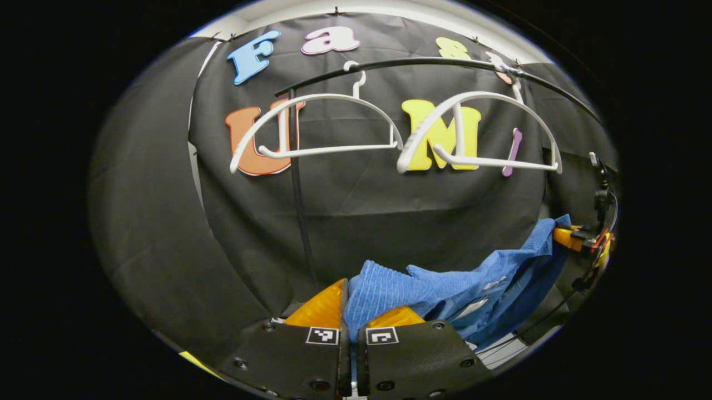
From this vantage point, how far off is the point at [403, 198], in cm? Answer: 57.3 cm
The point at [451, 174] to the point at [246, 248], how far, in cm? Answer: 86.3 cm
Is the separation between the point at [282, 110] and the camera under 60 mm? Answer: no
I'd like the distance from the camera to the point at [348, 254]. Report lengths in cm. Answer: 66.2 cm
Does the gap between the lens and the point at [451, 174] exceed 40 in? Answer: no
